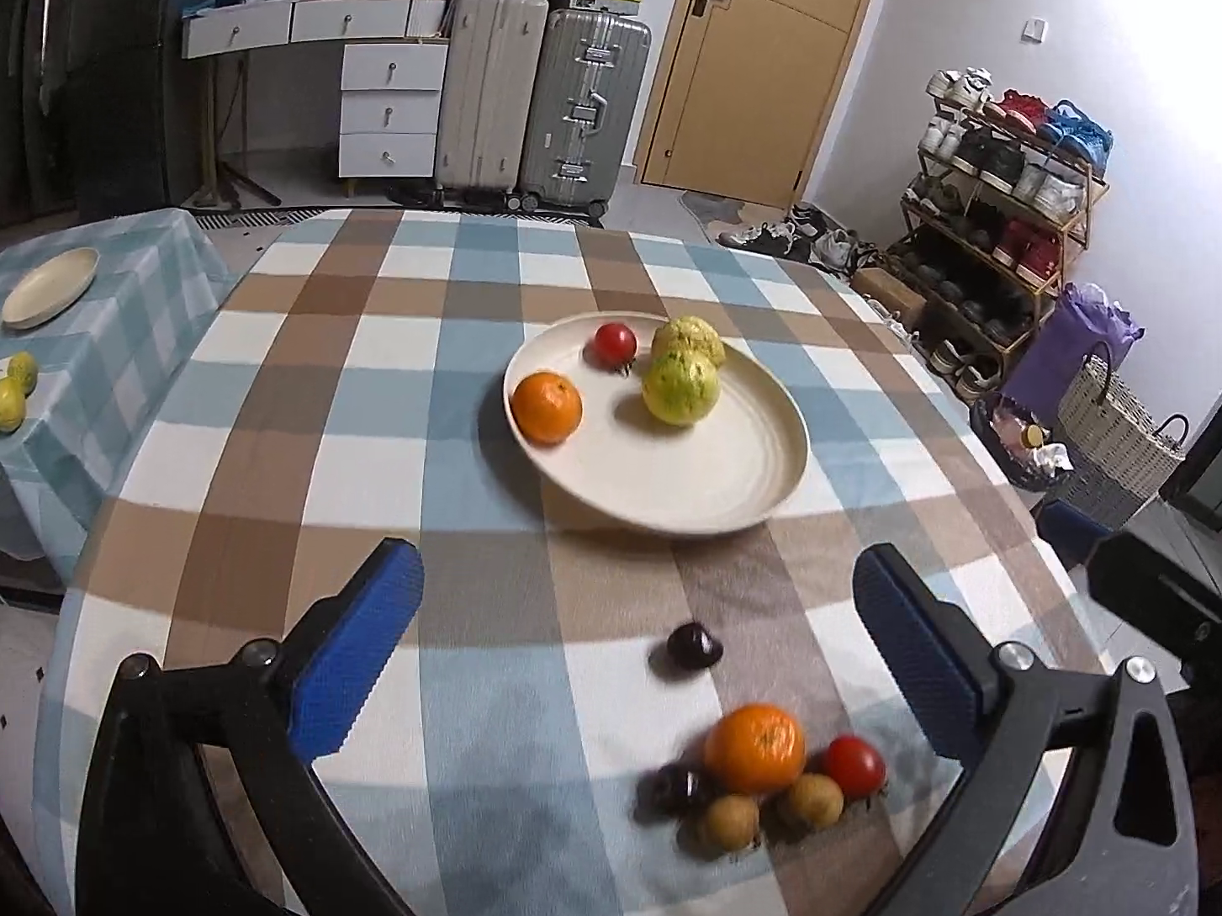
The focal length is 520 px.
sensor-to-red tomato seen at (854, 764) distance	7 in
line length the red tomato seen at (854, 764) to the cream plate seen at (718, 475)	8 in
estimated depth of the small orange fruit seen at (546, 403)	11 in
